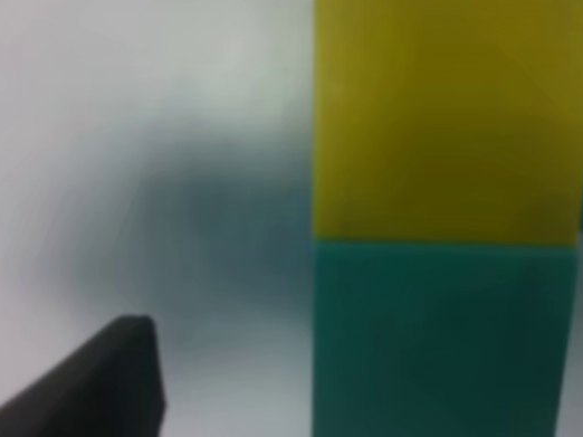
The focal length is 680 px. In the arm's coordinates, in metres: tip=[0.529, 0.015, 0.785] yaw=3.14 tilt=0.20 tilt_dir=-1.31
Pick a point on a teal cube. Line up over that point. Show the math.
Teal cube: pixel (442, 343)
Where the gripper would land: (369, 339)
Error right in the picture ≈ 0.012 m
Error up in the picture ≈ 0.003 m
Picture right, in the arm's axes = (cos(yaw), sin(yaw)) = (cos(3.14), sin(3.14)) = (-1.000, 0.002)
Picture up, in the arm's axes = (-sin(yaw), cos(yaw)) = (-0.002, -1.000)
Move = error right × picture right + error up × picture up = 0.012 × (-1.000, 0.002) + 0.003 × (-0.002, -1.000) = (-0.012, -0.003) m
New position = tip + move = (0.529, 0.015) + (-0.012, -0.003) = (0.517, 0.012) m
Distance to move = √((-0.012)² + (-0.003)²) = 0.012 m
Lined up before the move (within 0.02 m)? 0.012 < 0.02, so yes
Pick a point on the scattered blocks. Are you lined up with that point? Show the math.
Scattered blocks: pixel (448, 201)
Where the gripper would land: (369, 339)
Error right in the picture ≈ 0.012 m
Error up in the picture ≈ 0.028 m
Picture right, in the arm's axes = (cos(yaw), sin(yaw)) = (cos(3.14), sin(3.14)) = (-1.000, 0.002)
Picture up, in the arm's axes = (-sin(yaw), cos(yaw)) = (-0.002, -1.000)
Move = error right × picture right + error up × picture up = 0.012 × (-1.000, 0.002) + 0.028 × (-0.002, -1.000) = (-0.012, -0.028) m
New position = tip + move = (0.529, 0.015) + (-0.012, -0.028) = (0.517, -0.013) m
Distance to move = √((-0.012)² + (-0.028)²) = 0.030 m
Lined up (within 0.02 m)? 0.030 ≥ 0.02, so no
